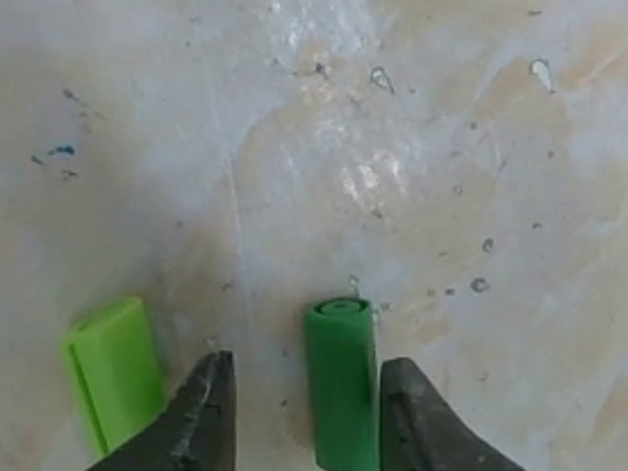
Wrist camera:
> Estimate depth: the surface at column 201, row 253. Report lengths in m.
Close to 0.148 metres.
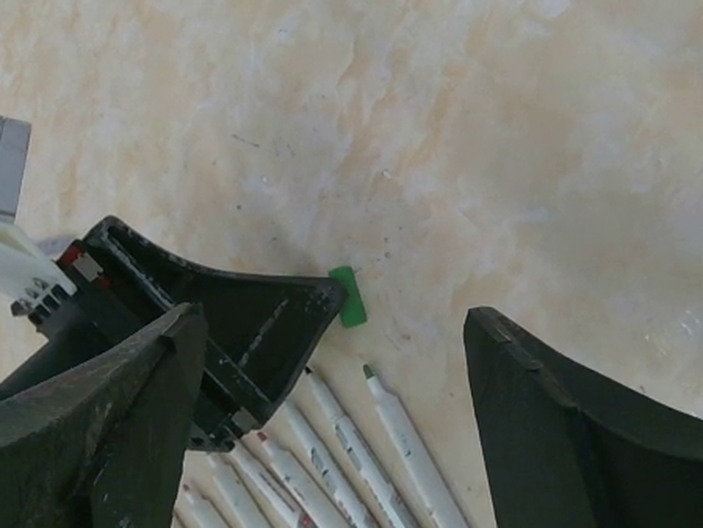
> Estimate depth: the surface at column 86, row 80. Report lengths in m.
Close to 0.464 metres.
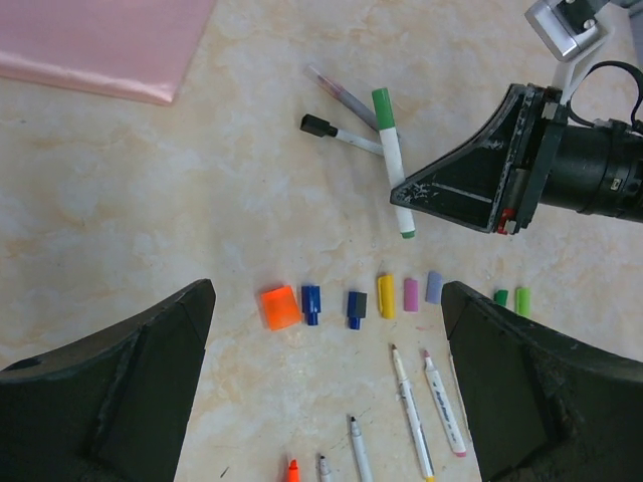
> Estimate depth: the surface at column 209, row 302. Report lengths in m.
Close to 0.147 metres.
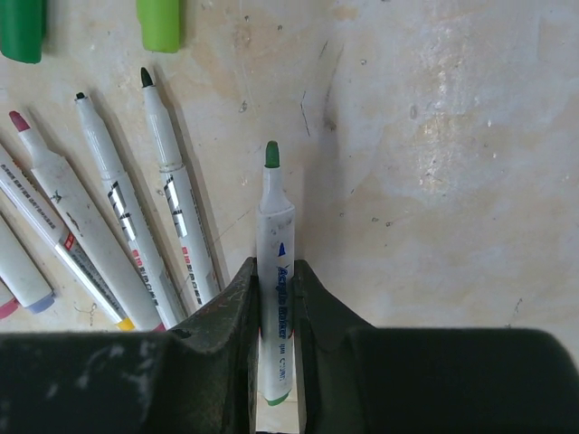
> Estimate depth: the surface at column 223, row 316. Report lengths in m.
Close to 0.089 metres.
